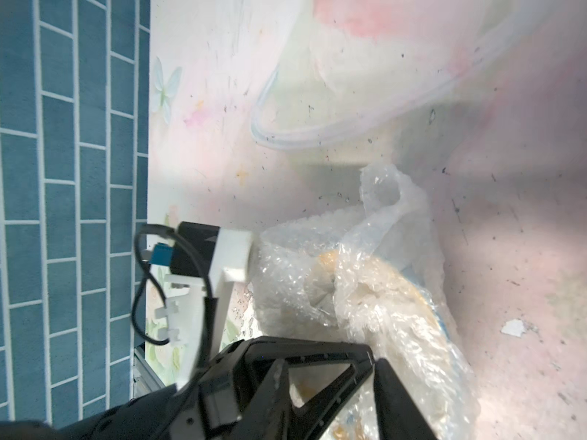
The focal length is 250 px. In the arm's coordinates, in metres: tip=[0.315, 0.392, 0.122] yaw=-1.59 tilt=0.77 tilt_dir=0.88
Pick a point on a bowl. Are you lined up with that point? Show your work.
Bowl: at (387, 294)
Going straight down, the gripper lands at: (412, 296)
Error right in the image ~ 0.005 m, ignoring height (the point only appears left of the landing spot because of the viewpoint)
Error up in the image ~ 0.015 m
Image right, in the arm's axes = (cos(yaw), sin(yaw)) = (cos(-1.59), sin(-1.59)) = (-0.019, -1.000)
Image up, in the arm's axes = (-sin(yaw), cos(yaw)) = (1.000, -0.019)
Move = error right * image right + error up * image up = 0.005 * (-0.019, -1.000) + 0.015 * (1.000, -0.019) = (0.015, -0.005) m
Target = tip + move = (0.315, 0.392) + (0.015, -0.005) = (0.330, 0.387) m
Length of the move = sqrt(0.015**2 + (-0.005)**2) = 0.016 m
Lined up (within 0.02 m)? 0.016 < 0.02, so yes
